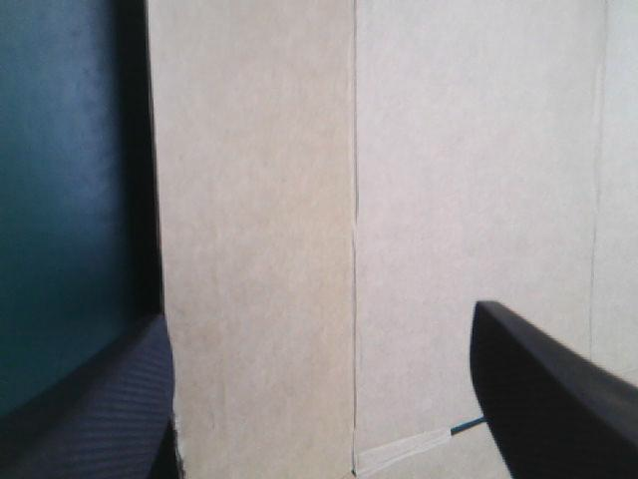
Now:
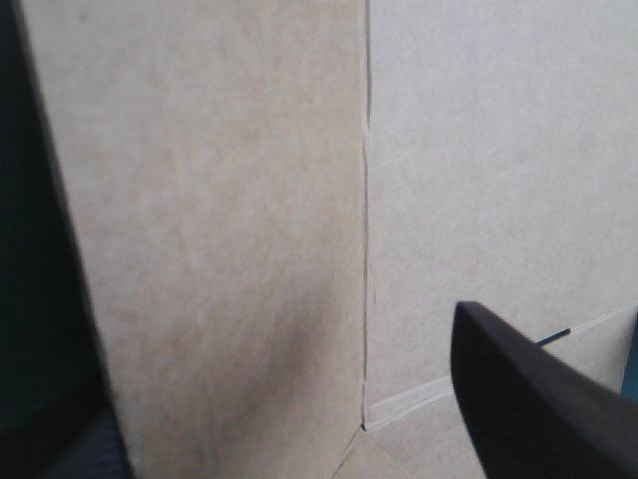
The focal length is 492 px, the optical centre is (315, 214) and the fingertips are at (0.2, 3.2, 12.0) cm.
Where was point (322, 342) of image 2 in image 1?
[312, 377]
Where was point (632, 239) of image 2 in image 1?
[572, 324]
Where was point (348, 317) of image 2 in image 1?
[337, 366]
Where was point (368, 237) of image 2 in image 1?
[356, 306]
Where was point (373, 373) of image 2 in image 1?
[361, 423]
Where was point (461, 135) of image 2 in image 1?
[422, 232]
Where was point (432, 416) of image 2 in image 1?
[411, 470]
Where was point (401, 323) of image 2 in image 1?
[383, 381]
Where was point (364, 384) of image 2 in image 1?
[354, 433]
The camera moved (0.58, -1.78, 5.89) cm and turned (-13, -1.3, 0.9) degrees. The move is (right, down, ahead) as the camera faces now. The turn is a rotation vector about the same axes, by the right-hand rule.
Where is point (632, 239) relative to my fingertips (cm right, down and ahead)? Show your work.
Same point in image 1: (572, 324)
Lens distortion: small
Corrected for the turn = (572, 324) rotated by (13, 1.3, -0.9) degrees = (581, 207)
Parallax in x = 581 - 632 = -51 px
Pixels from centre = 581 - 315 = 266 px
Depth = (focal length × move right - pixels from centre × move ahead) / parallax = (492 × 0.58 - 266 × 5.89) / (-51) = (285.36 - 1566.74) / (-51) = -1281.38 / (-51) = 25.1 cm
Right of the camera ≈ 16.0 cm
Down from the camera ≈ 1.3 cm
From the fingertips = (right, down, depth) - fingertips = (16.0, 1.3, 25.1) - (0.2, 3.2, 12.0) = (15.8, -1.9, 13.1) cm
Would the fingertips close on that exact spot? no
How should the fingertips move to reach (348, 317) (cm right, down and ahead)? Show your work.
Same point in image 1: (337, 366)
Lens distortion: small
Corrected for the turn = (337, 366) rotated by (13, 1.3, -0.9) degrees = (349, 250)
Parallax in y = 250 - 317 = -67 px
Pixels from centre = 250 - 214 = 36 px
Depth = (focal length × move down - pixels from centre × move ahead) / parallax = (492 × (-1.78) - 36 × 5.89) / (-67) = (-875.76 - 212.04) / (-67) = -1087.8 / (-67) = 16.2 cm
Right of the camera = (x - centre x) × depth / focal length = (348 - 315) × 16.2 / 492 = 1.1 cm
Down from the camera = (y - centre y) × depth / focal length = (317 - 214) × 16.2 / 492 = 3.4 cm
From the fingertips = (right, down, depth) - fingertips = (1.1, 3.4, 16.2) - (0.2, 3.2, 12.0) = (0.9, 0.2, 4.2) cm
Would the fingertips close on that exact spot? no
